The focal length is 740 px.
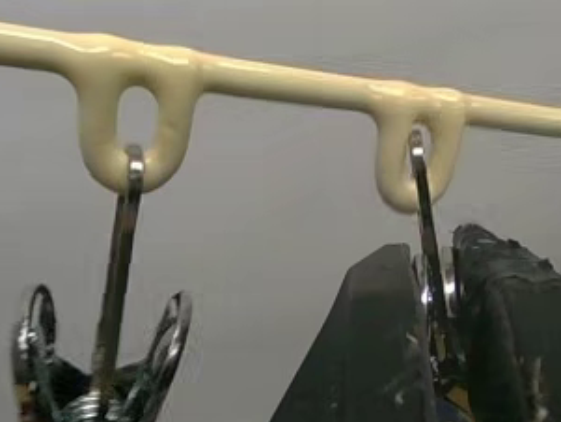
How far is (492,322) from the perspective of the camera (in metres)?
0.075

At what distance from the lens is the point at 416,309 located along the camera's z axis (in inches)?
2.98

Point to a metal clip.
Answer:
(427, 267)

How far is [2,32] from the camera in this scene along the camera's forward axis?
0.326 ft

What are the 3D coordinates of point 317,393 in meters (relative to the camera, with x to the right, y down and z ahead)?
(0.004, 0.017, 0.069)

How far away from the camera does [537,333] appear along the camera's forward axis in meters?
0.071

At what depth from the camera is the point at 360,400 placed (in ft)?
0.215

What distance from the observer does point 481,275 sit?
8.2cm

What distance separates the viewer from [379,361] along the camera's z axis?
0.069 metres

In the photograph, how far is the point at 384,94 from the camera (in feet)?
0.383
